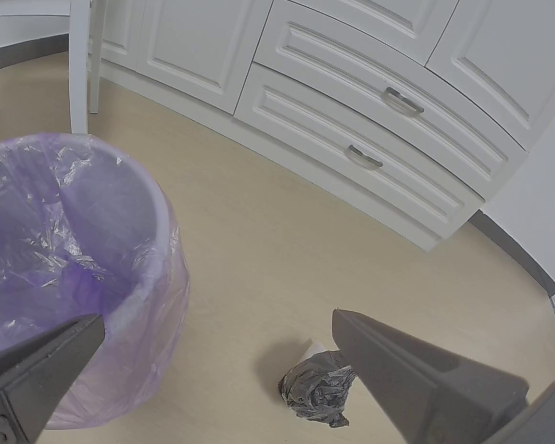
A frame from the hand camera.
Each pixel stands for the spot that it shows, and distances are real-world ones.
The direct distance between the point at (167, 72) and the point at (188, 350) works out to 31 in.
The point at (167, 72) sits 26 in from the camera.
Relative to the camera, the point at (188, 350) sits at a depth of 14 in.
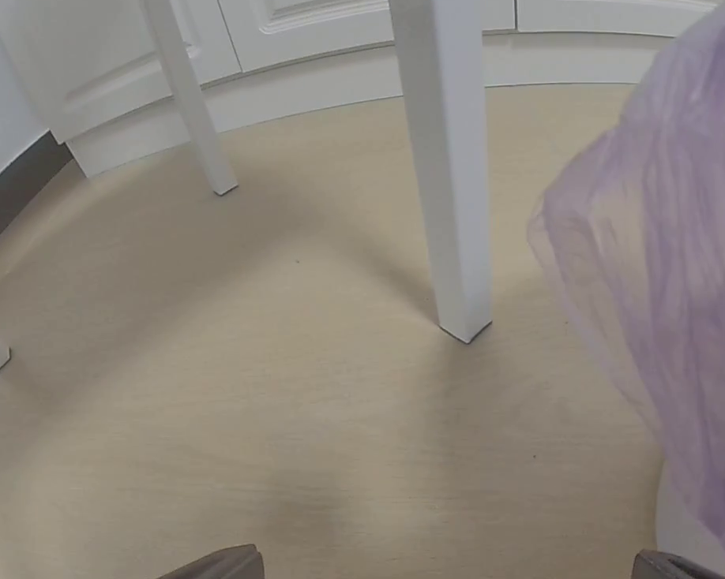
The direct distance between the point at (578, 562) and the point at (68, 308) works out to 20 in.
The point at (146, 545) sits 8 in from the camera.
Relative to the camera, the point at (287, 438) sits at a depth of 9 in.
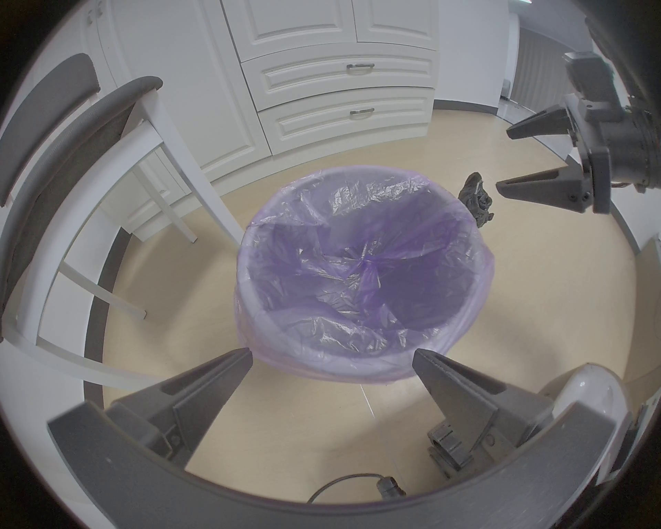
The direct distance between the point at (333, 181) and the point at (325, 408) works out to 14 in.
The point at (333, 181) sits 8 in from the camera.
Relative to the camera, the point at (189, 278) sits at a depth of 18 in.
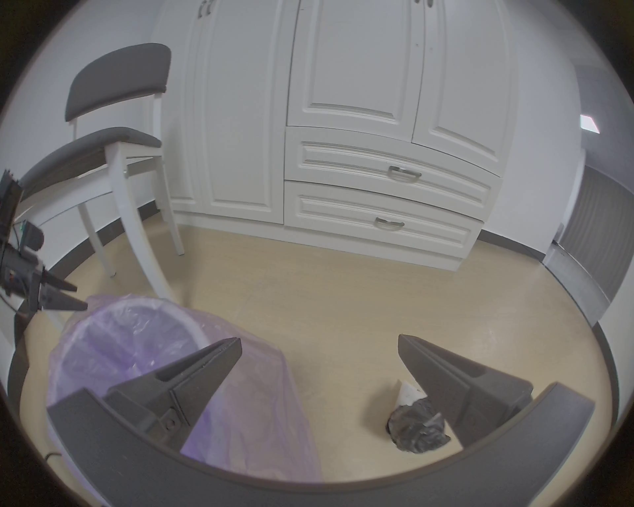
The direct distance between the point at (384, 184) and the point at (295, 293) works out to 18 in.
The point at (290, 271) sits 23 in from the camera.
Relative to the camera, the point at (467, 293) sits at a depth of 21 in.
